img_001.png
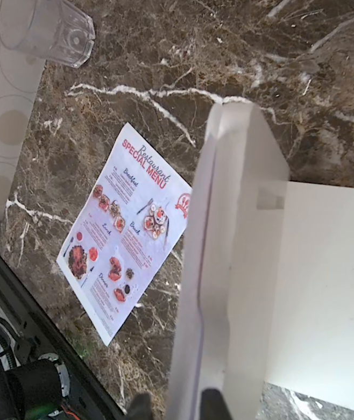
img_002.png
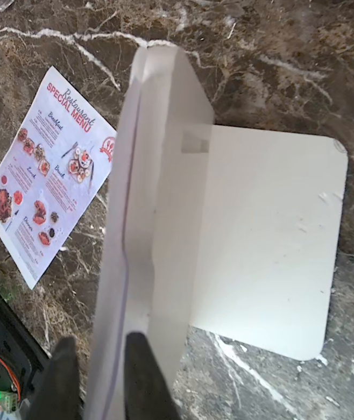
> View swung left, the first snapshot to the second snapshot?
no
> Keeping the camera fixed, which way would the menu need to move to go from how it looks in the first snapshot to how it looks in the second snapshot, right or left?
left
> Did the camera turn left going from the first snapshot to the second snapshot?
no
